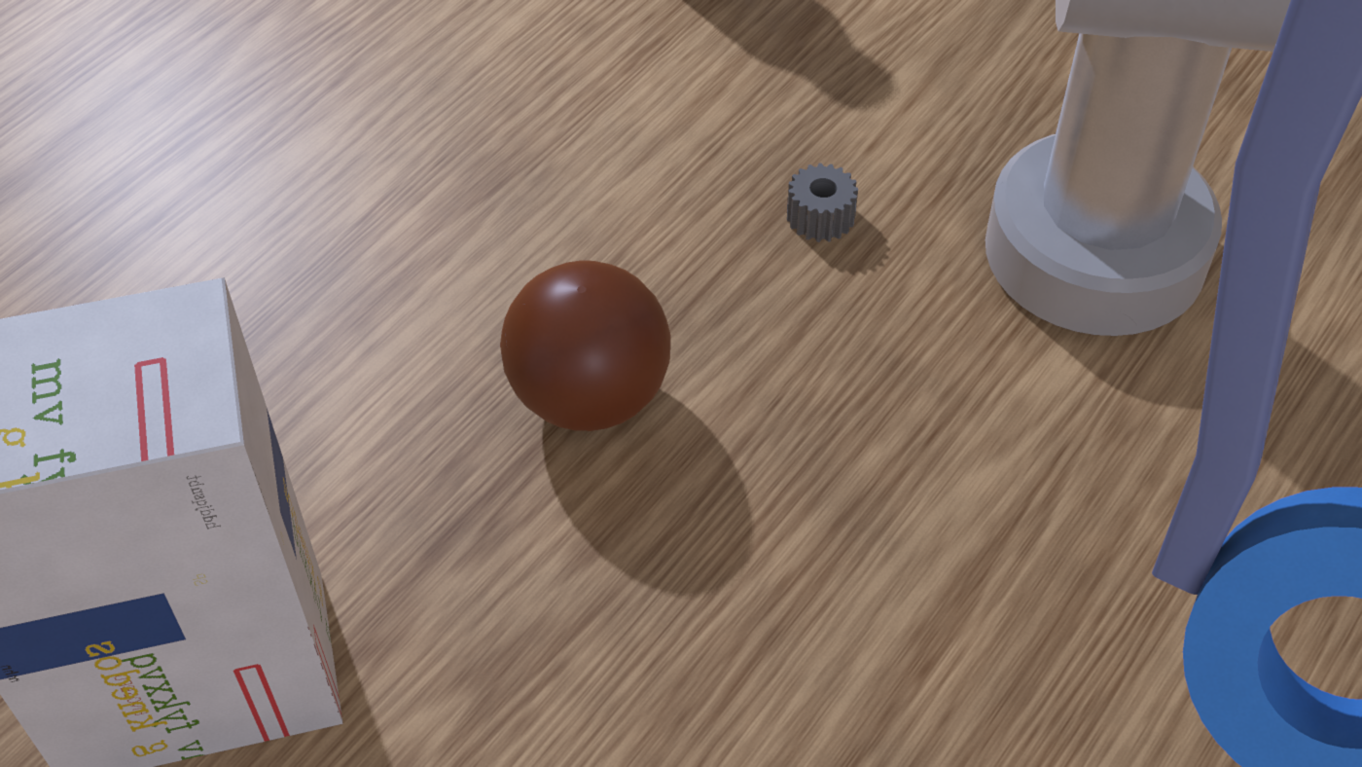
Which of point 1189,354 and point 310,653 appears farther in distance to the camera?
point 1189,354

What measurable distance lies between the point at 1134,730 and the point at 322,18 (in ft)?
1.68

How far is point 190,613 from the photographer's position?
0.52m

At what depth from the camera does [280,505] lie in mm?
532

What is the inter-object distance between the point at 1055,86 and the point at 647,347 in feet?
0.92

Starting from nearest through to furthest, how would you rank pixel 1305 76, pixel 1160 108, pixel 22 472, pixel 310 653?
pixel 1305 76
pixel 22 472
pixel 310 653
pixel 1160 108

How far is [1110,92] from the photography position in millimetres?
631

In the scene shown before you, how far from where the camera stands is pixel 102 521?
1.557ft

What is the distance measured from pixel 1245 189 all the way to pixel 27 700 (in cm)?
41.2

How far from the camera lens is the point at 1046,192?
0.70 m

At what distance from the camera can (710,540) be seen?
644 mm

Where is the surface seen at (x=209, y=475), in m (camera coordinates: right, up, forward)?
(-0.132, -0.026, 0.471)

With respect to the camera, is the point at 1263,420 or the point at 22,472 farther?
the point at 22,472

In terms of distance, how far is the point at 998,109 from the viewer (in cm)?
79.1

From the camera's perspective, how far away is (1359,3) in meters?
0.28

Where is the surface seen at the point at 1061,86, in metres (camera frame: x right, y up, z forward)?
(0.181, 0.141, 0.800)

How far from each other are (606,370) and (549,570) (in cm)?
7.9

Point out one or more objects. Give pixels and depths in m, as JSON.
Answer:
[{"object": "ball", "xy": [585, 346], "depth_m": 0.627}]
